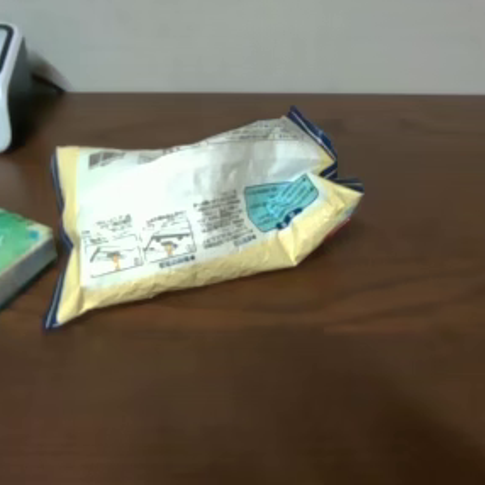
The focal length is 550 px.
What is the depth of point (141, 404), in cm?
27.3
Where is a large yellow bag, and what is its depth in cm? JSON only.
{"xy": [206, 212], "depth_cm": 33.2}
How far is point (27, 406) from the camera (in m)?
0.272
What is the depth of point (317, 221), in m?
0.347
